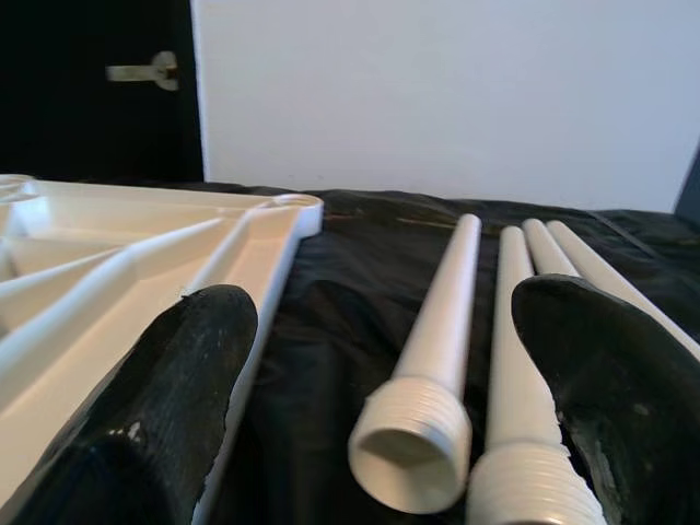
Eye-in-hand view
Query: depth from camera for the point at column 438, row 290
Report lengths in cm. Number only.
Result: 31.4
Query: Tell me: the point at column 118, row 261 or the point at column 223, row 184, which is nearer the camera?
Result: point at column 118, row 261
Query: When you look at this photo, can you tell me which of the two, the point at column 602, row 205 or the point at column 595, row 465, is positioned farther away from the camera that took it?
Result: point at column 602, row 205
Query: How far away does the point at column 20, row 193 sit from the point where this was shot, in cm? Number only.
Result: 45.2
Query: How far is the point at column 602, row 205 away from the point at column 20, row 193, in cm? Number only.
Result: 76.9
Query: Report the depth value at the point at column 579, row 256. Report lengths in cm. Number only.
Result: 41.1
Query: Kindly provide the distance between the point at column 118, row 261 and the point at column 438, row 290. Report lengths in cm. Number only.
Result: 24.1
